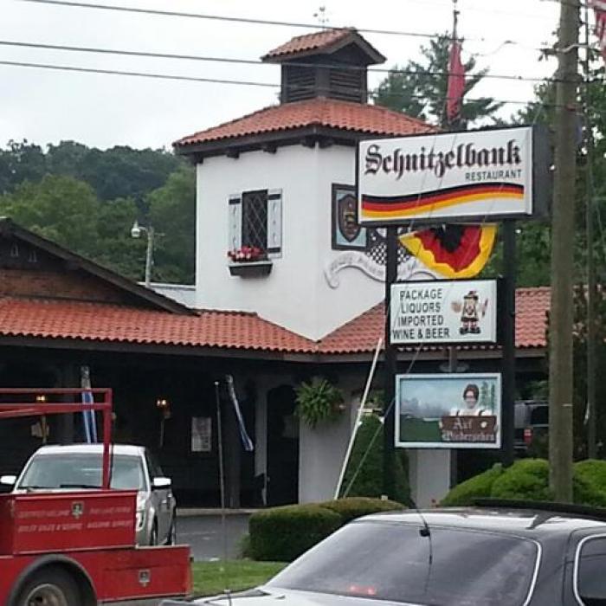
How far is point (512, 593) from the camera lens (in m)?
7.79

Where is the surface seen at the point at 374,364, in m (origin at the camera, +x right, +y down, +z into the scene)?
(1.37, 1.18, 30.72)

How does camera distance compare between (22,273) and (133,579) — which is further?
(22,273)

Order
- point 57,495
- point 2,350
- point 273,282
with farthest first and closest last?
1. point 273,282
2. point 2,350
3. point 57,495

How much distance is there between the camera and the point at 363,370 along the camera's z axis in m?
34.7

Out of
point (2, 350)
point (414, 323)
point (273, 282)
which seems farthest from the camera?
point (273, 282)

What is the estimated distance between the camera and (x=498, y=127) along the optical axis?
2444cm

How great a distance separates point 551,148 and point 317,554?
18646 millimetres

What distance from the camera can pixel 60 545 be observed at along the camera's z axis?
1367 cm

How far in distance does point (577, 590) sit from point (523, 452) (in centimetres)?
2710

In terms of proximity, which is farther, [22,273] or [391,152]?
[22,273]

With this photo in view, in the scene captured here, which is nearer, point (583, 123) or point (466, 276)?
point (466, 276)

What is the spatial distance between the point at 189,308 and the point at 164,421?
8.31ft

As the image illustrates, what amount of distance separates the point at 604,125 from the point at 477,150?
1952 cm

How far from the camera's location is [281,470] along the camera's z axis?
1449 inches

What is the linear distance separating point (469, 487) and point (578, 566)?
13.6m

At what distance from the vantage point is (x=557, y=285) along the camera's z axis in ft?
56.0

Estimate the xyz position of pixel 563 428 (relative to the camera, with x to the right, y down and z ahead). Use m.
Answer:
(2.75, 1.32, 17.00)

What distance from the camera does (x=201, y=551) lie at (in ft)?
81.8

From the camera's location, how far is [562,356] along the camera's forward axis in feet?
55.6

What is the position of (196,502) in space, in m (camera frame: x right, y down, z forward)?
(-2.35, 4.38, 35.25)

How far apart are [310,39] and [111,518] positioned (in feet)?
83.7

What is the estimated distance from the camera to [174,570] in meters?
14.6
